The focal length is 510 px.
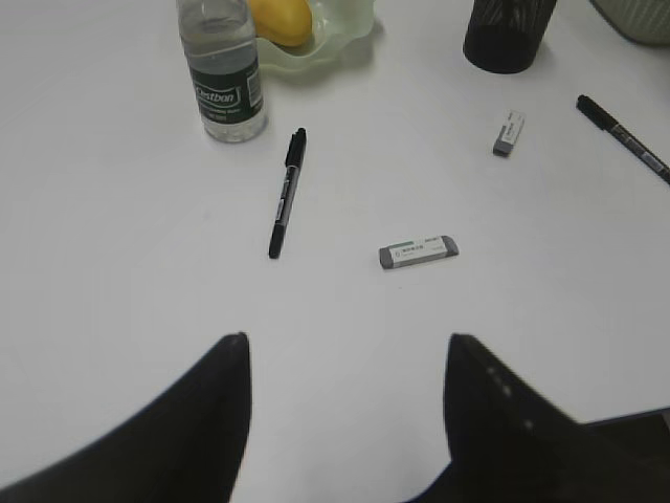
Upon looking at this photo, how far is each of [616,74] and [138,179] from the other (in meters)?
0.512

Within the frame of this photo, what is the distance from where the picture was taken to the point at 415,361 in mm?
360

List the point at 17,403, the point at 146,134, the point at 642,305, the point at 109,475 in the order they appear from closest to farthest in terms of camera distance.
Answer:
1. the point at 109,475
2. the point at 17,403
3. the point at 642,305
4. the point at 146,134

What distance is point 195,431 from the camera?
0.081 m

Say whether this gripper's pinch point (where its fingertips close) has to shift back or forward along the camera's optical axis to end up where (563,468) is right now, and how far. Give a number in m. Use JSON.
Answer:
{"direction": "back", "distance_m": 0.052}

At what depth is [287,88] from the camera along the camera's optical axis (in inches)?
20.83

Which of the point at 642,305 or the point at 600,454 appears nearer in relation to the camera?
the point at 600,454

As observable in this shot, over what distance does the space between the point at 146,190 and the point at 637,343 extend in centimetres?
40.3

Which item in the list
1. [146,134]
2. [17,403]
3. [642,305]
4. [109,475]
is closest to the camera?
[109,475]

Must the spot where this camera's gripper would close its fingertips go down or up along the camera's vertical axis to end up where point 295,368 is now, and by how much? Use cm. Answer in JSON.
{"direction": "down", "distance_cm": 5.9}

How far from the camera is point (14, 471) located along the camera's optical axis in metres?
0.305

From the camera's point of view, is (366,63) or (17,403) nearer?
(17,403)

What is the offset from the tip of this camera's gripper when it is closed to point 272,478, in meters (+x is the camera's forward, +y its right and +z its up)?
(0.190, -0.043, -0.114)

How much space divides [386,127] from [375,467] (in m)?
0.311

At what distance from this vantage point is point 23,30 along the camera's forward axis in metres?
0.563

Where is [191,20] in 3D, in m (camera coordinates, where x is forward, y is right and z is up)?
(0.385, -0.111, 0.159)

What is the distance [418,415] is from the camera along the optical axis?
337mm

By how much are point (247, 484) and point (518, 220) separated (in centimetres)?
29.5

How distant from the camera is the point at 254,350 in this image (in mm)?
358

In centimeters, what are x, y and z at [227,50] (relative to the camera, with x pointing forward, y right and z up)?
(40.2, -8.7, 14.3)

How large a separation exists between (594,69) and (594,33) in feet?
0.240

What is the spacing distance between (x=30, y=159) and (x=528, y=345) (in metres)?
0.437

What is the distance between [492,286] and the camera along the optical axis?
1.312ft

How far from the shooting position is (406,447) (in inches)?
12.78

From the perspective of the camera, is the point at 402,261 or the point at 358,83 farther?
the point at 358,83

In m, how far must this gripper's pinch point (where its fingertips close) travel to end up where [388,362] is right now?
0.247

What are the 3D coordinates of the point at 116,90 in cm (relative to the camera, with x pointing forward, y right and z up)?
(51.4, -22.2, 14.3)
